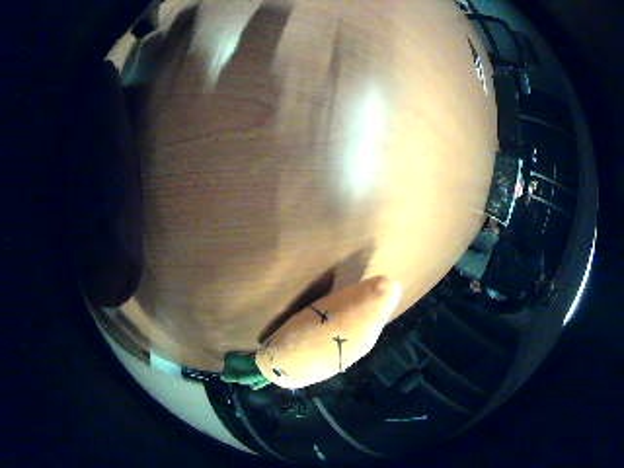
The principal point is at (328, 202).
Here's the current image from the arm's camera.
Please tell me the depth of the spot at (429, 125) as seen from the camera. (Unit: mm) Just the number.
105

What's nearer the camera in this picture, the spot at (375, 283) or the spot at (443, 182)?
spot at (375, 283)

Report the depth value at the spot at (404, 203). (Unit: mm) Just the number.
115

Taking 200 mm as the threshold, is the spot at (281, 277) beyond it from the camera? Return a boolean.
false

